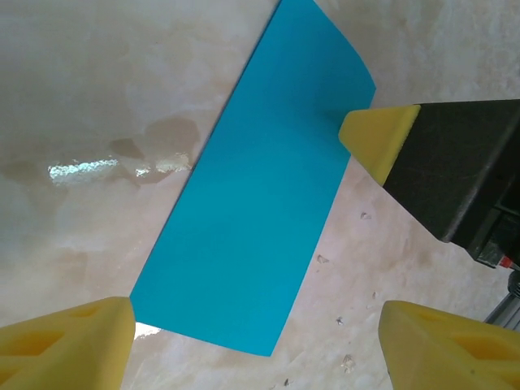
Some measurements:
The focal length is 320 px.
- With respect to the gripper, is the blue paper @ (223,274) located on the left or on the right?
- Left.
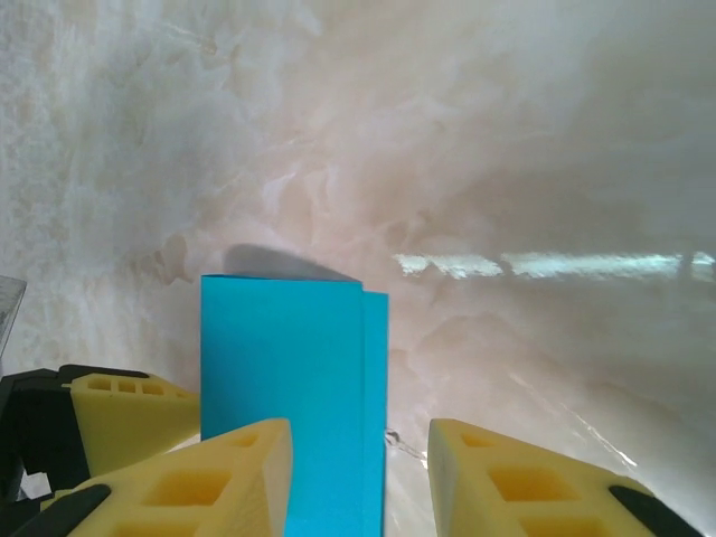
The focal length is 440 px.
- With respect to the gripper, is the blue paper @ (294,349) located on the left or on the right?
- Left.
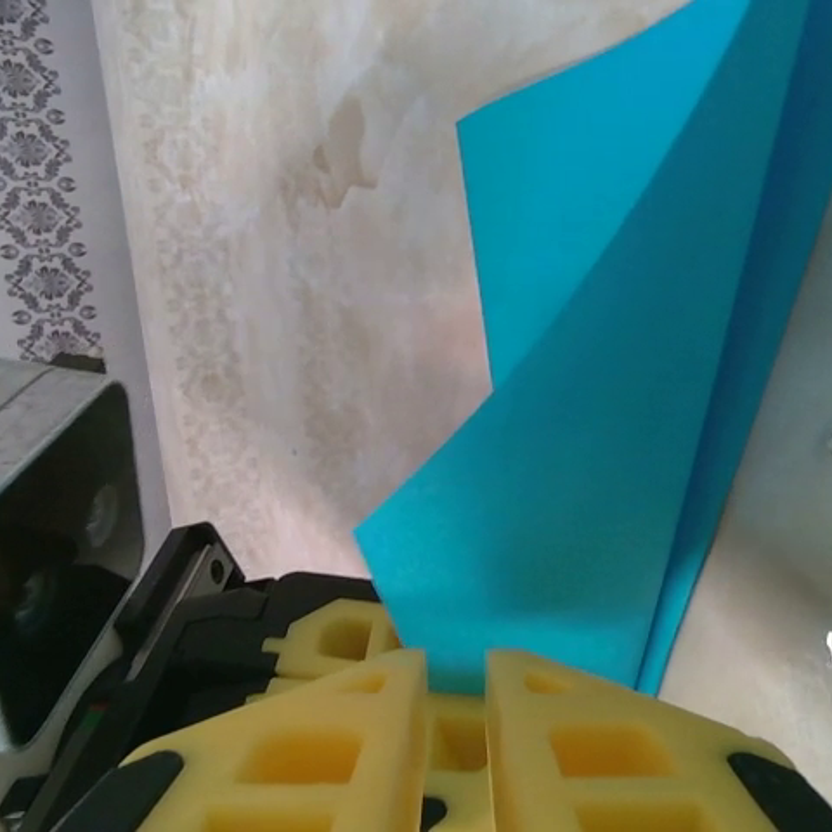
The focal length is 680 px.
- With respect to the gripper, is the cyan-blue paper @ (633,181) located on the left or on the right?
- Right.
